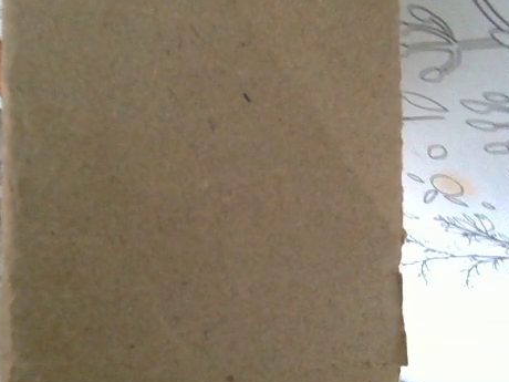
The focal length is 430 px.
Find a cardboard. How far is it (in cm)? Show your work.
Location: (204, 343)
Edges: (6, 246), (400, 246)
Span in the image = 400 − 6 = 394 px
Real span ≈ 5.0 cm
Depth = focal length × real span / span in the image = 430 × 5.0 / 394 = 5.5 cm
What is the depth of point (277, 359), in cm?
5.7
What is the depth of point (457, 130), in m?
0.10
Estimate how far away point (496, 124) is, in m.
0.09
